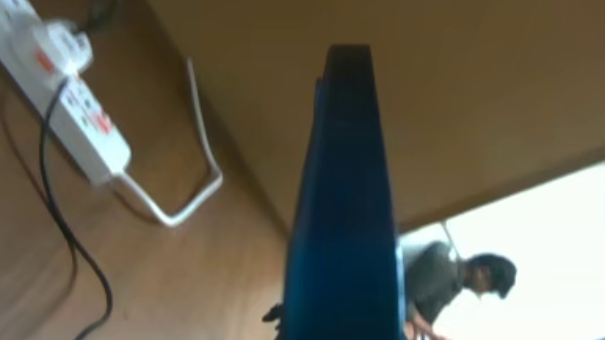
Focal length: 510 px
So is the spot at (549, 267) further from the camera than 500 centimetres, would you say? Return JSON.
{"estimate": false}
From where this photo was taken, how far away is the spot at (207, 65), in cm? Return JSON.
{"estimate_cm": 87.2}
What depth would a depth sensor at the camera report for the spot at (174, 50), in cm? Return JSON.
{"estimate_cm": 85.1}
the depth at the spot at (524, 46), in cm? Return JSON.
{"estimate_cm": 79.3}
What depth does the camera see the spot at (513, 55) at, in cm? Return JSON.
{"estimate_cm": 80.1}
